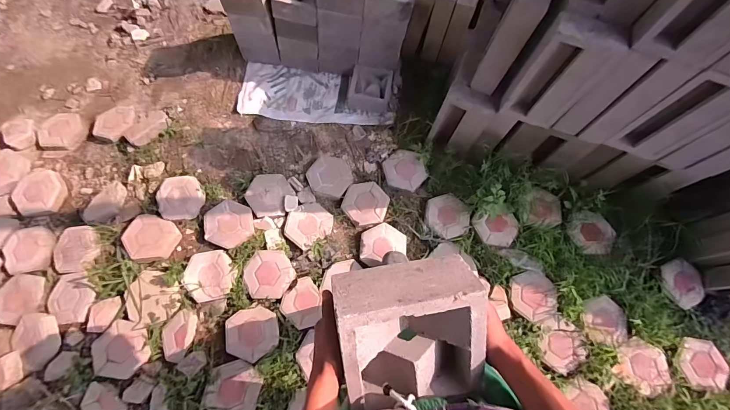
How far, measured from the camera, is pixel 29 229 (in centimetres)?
147.1

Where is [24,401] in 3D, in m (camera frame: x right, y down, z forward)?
(-1.218, 0.705, 1.219)

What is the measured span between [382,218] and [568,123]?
0.809 m

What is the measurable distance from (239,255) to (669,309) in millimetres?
1829

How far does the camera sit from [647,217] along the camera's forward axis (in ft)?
4.317

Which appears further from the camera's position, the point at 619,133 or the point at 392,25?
the point at 392,25

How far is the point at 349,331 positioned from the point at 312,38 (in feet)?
4.931

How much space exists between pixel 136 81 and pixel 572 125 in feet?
6.779

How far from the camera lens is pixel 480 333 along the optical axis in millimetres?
468

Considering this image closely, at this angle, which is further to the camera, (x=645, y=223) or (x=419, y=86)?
(x=419, y=86)

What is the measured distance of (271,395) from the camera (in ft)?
4.287

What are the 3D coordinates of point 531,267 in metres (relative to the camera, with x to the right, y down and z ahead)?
(0.722, 0.271, 1.478)

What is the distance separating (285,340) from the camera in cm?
136.8

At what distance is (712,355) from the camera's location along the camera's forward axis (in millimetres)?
1388

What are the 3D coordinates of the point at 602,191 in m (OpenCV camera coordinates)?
(1.003, -0.057, 1.437)

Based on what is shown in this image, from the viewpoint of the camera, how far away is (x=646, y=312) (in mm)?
1411

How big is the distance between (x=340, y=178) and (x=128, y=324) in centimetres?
103.1

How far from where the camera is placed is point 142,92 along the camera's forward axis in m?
1.746

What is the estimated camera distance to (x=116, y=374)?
4.145 feet

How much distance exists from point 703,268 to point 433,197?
1.183 meters

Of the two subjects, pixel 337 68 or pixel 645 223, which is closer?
pixel 645 223

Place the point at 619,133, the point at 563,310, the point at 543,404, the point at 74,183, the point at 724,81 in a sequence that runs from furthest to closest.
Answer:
the point at 74,183 → the point at 563,310 → the point at 619,133 → the point at 724,81 → the point at 543,404

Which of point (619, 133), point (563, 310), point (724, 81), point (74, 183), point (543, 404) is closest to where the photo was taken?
point (543, 404)
